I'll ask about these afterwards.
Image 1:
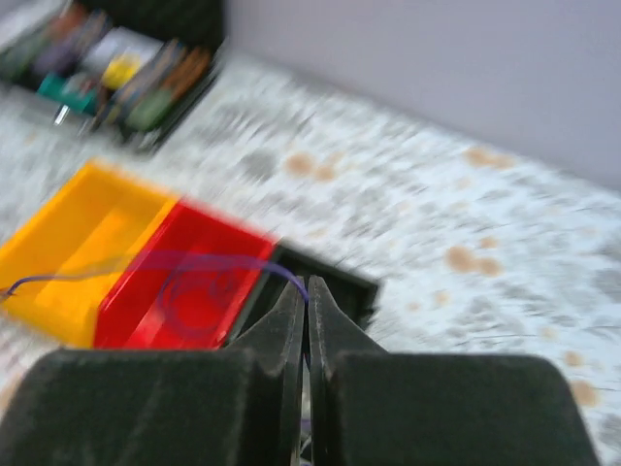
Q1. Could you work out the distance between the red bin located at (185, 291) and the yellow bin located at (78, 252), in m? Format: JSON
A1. {"value_m": 0.142}

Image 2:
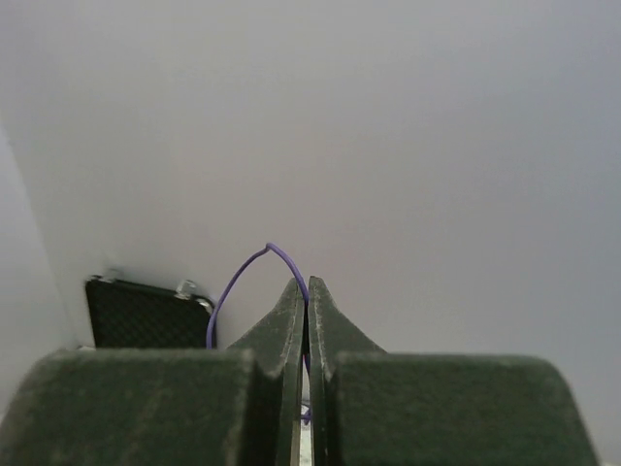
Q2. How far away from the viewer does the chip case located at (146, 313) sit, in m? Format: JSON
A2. {"value_m": 0.775}

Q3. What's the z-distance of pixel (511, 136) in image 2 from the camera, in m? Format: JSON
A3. {"value_m": 0.494}

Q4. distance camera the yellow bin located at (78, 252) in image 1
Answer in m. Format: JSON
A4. {"value_m": 0.454}

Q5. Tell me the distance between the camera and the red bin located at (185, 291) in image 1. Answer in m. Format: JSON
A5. {"value_m": 0.444}

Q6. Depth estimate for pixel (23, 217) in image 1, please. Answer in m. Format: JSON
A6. {"value_m": 0.472}

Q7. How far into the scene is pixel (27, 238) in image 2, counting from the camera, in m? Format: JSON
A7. {"value_m": 0.800}

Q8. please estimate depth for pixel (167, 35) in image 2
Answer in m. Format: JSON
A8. {"value_m": 0.561}

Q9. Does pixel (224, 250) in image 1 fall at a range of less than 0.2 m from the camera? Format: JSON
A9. {"value": false}

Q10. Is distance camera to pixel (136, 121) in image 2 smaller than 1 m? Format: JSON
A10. {"value": true}

